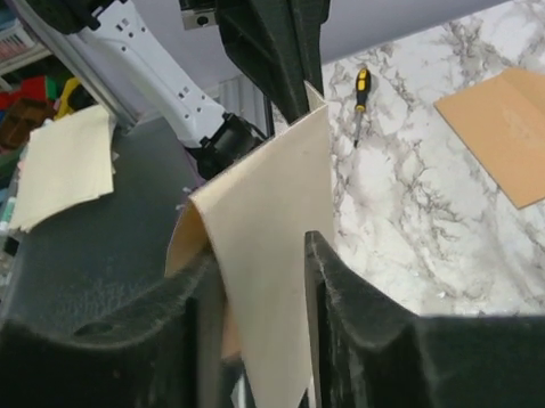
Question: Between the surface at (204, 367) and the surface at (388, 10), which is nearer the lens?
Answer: surface at (204, 367)

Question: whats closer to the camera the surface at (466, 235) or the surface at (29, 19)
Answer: surface at (466, 235)

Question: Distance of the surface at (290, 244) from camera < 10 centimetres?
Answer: no

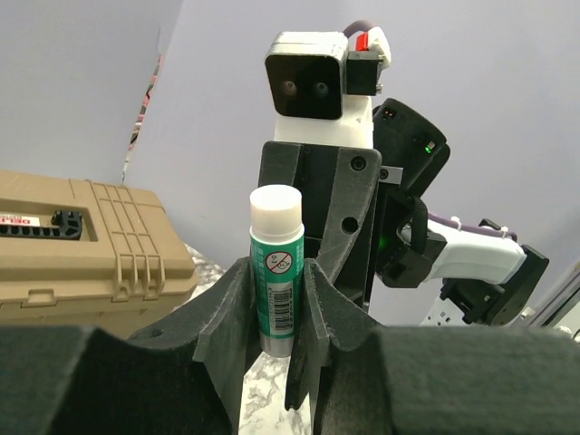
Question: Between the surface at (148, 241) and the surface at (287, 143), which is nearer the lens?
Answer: surface at (287, 143)

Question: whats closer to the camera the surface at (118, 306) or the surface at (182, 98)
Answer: surface at (118, 306)

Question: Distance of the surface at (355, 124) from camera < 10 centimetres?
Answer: no

